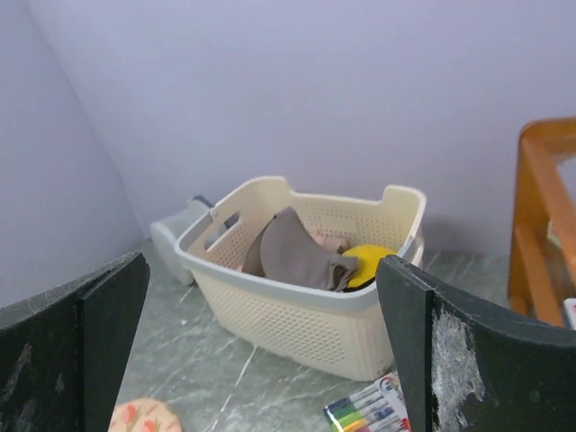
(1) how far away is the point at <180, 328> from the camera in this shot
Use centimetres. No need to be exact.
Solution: 77 cm.
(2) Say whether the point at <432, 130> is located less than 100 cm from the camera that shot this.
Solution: Yes.
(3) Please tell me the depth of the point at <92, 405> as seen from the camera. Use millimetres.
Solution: 103 mm.
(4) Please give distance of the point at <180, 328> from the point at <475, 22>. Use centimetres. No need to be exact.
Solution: 72 cm.
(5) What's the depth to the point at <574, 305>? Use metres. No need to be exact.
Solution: 0.43 m.
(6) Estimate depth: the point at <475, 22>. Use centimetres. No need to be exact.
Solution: 55 cm.
